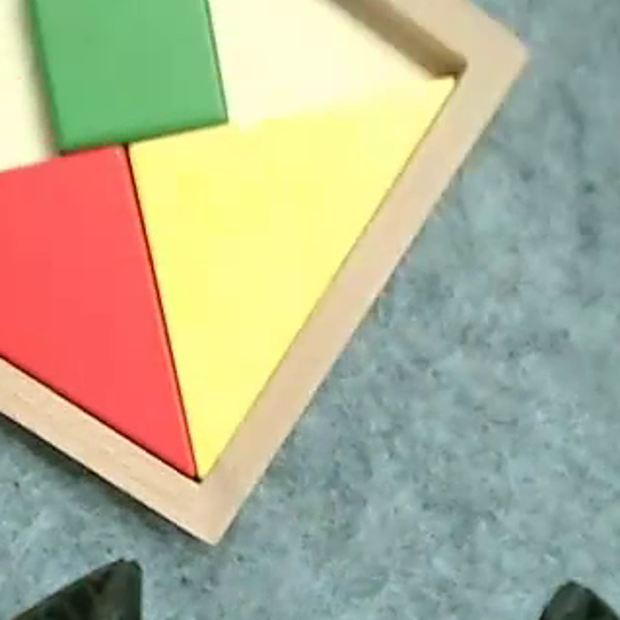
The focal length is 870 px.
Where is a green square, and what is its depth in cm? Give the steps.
Pixel: (123, 22)
Opposite edges: (40, 59), (210, 29)
Span in the image = sqrt((210 - 40)^2 + (59 - 29)^2) = 173 px
True span: about 3.4 cm
Distance from the camera = focal length * true span / span in the image = 870 * 3.4 / 173 = 17.1 cm
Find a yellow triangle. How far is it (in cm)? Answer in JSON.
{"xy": [257, 212], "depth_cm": 18.0}
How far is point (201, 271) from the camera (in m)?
0.181
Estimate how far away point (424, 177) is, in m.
0.181
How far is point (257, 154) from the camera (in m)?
0.179
